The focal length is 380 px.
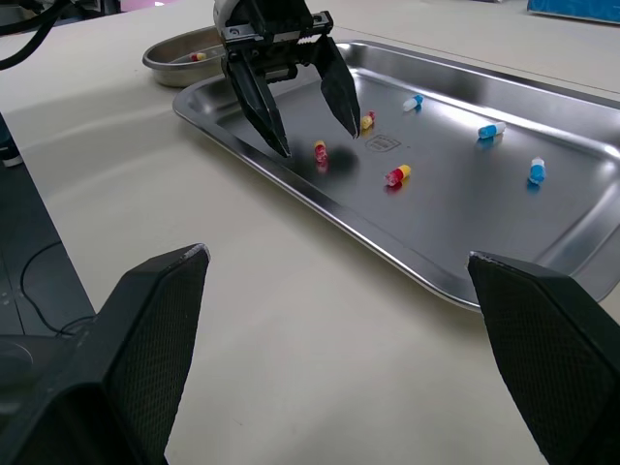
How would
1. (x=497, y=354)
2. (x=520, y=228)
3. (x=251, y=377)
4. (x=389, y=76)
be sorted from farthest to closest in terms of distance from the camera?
(x=389, y=76)
(x=520, y=228)
(x=251, y=377)
(x=497, y=354)

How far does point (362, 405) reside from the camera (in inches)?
5.49

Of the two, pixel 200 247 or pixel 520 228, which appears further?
pixel 520 228

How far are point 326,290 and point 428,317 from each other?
4.8cm

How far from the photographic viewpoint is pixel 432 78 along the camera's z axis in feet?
1.114

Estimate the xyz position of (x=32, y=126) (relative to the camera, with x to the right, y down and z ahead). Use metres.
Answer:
(-0.263, -0.102, 0.353)

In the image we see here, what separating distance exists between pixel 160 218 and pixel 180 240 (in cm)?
2.9

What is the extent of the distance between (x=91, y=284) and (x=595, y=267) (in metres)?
0.239

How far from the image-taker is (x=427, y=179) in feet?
0.810

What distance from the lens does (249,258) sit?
0.202m

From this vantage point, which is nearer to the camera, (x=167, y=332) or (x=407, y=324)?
(x=167, y=332)

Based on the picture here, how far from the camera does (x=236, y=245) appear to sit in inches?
8.26

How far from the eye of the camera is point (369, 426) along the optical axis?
0.133m

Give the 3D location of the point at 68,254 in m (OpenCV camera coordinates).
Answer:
(-0.140, 0.012, 0.216)

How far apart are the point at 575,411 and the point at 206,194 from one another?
0.226 m

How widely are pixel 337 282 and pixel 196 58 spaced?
1.237 feet

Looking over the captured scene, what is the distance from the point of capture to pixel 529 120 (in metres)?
0.286

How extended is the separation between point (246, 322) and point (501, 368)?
11.2cm

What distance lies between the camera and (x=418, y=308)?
170 millimetres

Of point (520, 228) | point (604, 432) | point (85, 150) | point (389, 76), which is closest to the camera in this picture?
point (604, 432)

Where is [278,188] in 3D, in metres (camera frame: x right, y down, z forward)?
(-0.021, -0.030, 0.247)

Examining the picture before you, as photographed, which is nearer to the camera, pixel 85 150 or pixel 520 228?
pixel 520 228

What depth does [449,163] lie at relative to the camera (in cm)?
25.9
